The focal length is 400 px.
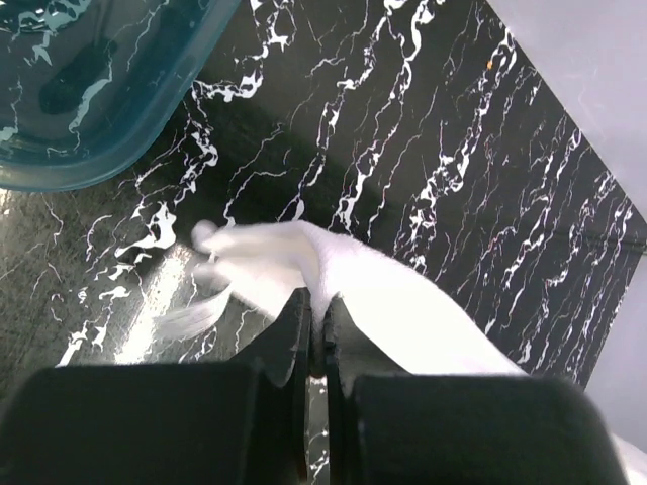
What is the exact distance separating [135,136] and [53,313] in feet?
0.549

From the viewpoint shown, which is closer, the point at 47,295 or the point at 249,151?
the point at 47,295

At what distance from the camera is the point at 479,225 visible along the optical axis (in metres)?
0.538

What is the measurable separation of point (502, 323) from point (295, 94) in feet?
1.527

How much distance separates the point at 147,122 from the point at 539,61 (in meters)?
0.517

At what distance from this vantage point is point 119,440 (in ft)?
0.097

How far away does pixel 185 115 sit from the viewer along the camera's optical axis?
32.7cm

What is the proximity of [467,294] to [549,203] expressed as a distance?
21.0 centimetres

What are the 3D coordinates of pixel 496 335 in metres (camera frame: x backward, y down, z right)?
(-0.605, 0.138, 0.265)

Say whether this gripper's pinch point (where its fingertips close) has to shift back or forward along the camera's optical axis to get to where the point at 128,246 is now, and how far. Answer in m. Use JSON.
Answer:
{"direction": "forward", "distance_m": 0.174}

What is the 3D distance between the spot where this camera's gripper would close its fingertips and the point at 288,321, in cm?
4.3

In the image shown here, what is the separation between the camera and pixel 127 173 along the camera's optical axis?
31.3 cm

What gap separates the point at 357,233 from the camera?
437mm

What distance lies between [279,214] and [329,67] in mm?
152

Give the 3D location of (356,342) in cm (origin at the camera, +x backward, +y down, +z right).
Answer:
(-9.4, 2.3, 0.7)

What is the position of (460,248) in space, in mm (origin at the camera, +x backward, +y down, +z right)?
(-526, 2, 181)

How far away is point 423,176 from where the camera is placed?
0.470 m

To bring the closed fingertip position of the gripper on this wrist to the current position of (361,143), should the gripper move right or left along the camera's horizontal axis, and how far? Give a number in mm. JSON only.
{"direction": "right", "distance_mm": 41}

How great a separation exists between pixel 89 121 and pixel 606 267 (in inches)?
33.56

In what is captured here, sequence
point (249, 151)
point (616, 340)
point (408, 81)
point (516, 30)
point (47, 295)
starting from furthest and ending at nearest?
point (616, 340), point (516, 30), point (408, 81), point (249, 151), point (47, 295)

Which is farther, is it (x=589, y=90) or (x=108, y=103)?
(x=589, y=90)

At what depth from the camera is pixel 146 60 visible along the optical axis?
0.999 ft

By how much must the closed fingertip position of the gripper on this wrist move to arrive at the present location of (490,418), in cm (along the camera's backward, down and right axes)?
(11.8, -0.5, 1.5)

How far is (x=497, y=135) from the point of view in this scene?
524 millimetres

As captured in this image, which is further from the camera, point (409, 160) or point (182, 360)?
point (409, 160)

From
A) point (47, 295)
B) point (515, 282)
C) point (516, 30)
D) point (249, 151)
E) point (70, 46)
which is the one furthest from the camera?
point (515, 282)

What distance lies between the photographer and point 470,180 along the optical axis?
51.2 cm
